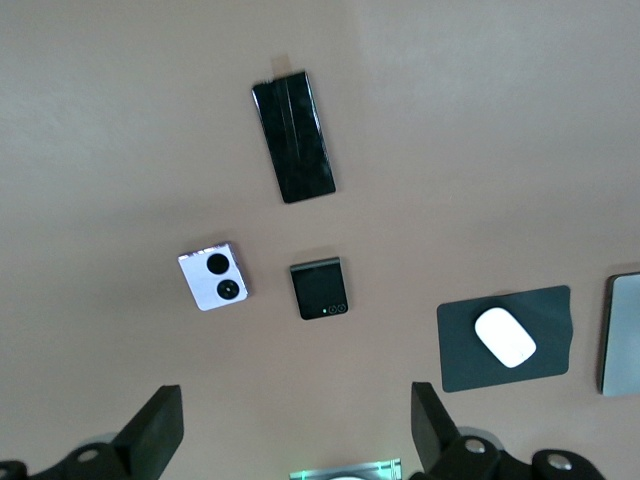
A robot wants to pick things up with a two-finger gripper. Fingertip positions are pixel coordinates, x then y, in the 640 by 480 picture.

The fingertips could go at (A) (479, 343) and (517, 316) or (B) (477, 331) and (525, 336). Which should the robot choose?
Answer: A

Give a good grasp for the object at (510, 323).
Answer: [[480, 349], [523, 318]]

